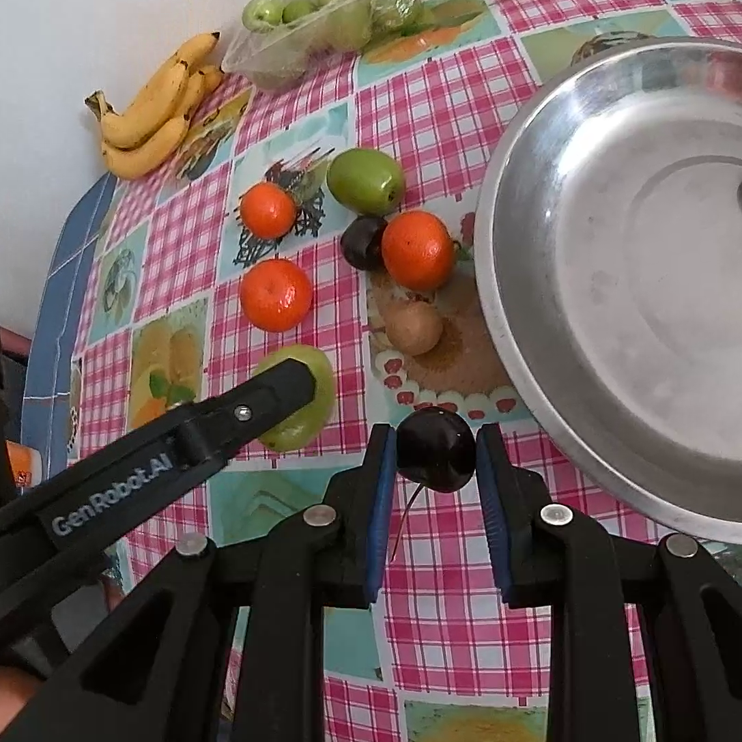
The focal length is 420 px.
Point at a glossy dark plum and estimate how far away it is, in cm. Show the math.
Location: (362, 237)
Edge pixels: (360, 269), (365, 216)
Span in the image = √((365 - 360)² + (269 - 216)²) = 53 px
Actual span ≈ 2.8 cm
Depth = focal length × actual span / span in the image = 420 × 2.8 / 53 = 22.2 cm
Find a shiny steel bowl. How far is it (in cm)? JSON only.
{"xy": [662, 311], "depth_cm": 16.1}
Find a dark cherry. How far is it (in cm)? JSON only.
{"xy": [434, 440], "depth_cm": 11.8}
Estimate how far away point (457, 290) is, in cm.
20.1
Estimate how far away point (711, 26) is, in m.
0.181
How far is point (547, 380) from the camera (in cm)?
14.5
